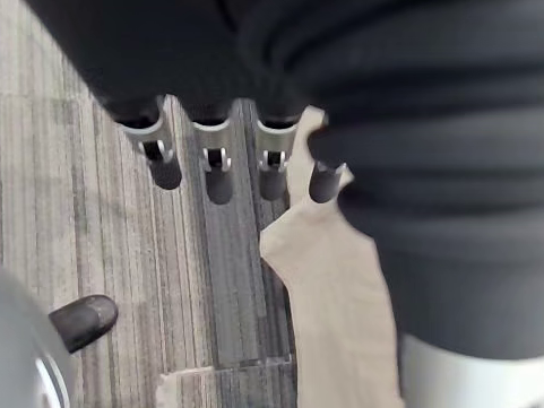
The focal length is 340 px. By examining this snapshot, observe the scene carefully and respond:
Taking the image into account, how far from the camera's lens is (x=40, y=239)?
51.0cm

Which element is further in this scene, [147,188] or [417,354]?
[147,188]

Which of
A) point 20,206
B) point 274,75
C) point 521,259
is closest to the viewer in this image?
point 521,259

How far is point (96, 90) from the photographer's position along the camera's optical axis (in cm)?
8.6

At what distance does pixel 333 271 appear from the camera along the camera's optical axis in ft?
1.101

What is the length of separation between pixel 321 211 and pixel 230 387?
390mm

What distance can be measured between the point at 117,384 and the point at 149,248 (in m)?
0.218

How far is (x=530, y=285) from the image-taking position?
4.6 centimetres

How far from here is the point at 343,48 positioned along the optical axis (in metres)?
0.051

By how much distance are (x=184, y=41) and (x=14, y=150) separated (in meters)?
0.603

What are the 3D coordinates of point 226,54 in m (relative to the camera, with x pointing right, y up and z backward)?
(-0.009, 0.028, -0.069)

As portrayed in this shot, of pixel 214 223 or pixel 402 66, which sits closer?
pixel 402 66

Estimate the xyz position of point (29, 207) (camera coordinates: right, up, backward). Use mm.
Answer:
(-372, -6, -517)

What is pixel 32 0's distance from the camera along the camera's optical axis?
2.34 inches

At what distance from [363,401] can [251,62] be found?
1.058 feet

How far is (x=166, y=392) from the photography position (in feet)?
1.691

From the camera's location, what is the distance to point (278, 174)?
0.526 feet

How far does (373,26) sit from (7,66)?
702 mm

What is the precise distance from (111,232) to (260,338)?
0.315 metres

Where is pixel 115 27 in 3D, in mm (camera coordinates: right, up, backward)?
(-28, 32, -65)

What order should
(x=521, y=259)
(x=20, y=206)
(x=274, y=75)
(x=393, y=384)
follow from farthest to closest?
(x=20, y=206), (x=393, y=384), (x=274, y=75), (x=521, y=259)

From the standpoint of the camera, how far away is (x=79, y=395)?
18.59 inches

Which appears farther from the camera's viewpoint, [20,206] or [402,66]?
[20,206]
